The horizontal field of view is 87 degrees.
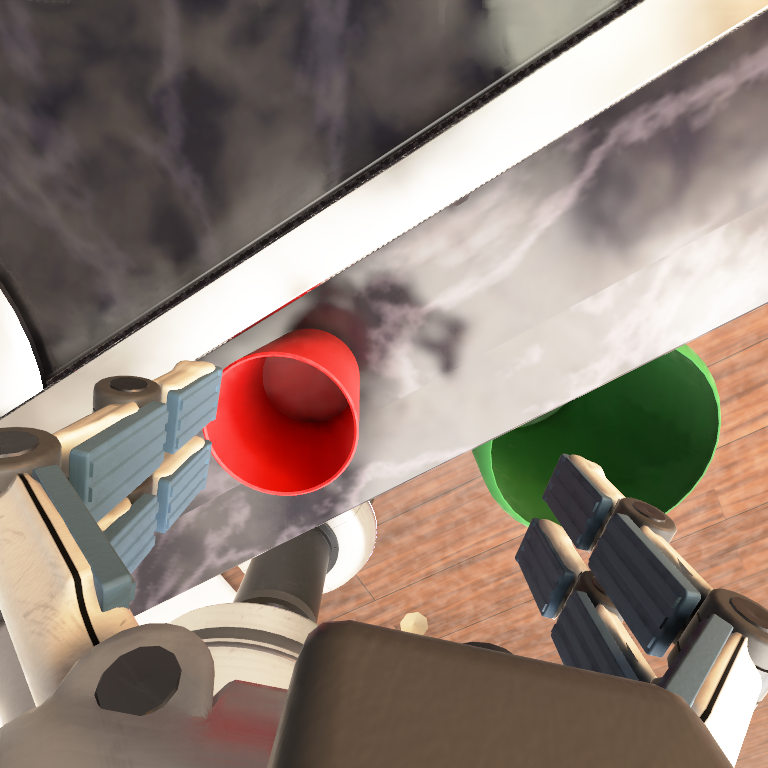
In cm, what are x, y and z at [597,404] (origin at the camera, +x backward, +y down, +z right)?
(-108.3, 5.5, 57.2)

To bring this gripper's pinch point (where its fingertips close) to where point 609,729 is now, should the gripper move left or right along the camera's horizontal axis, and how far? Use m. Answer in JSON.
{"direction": "right", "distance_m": 0.017}

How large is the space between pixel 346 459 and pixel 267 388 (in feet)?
0.298

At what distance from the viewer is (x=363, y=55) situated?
0.186m

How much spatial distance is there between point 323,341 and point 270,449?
2.62 inches

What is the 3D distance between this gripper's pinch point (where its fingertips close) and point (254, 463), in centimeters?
9.0

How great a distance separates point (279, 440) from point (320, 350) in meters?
0.068

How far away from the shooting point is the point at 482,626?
59.69 inches

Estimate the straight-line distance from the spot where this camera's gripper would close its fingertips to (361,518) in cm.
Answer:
81.8

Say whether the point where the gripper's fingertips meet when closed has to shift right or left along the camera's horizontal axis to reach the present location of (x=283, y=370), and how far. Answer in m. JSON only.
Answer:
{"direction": "left", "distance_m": 0.061}

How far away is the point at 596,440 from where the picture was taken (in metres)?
1.016

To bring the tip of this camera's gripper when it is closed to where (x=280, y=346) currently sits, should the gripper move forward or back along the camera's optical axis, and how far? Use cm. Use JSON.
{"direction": "forward", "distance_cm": 3.9}

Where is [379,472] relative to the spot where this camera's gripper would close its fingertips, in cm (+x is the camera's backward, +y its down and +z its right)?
(-13.6, 3.1, -0.2)

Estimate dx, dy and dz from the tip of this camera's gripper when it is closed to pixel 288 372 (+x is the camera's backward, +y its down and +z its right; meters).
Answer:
(-0.104, -0.038, -0.058)

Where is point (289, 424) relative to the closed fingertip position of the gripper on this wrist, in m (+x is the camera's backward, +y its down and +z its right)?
(-0.107, -0.005, -0.058)

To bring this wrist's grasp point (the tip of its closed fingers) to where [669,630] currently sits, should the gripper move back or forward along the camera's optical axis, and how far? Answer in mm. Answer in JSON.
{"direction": "back", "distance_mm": 58}

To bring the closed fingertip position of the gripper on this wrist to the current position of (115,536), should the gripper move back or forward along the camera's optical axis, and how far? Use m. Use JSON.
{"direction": "back", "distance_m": 0.052}

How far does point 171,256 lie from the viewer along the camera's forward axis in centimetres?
21.5

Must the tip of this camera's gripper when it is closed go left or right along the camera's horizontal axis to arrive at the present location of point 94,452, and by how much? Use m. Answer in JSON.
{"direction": "left", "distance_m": 0.055}

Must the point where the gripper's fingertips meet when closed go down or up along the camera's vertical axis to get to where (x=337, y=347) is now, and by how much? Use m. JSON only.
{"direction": "up", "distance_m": 0.051}
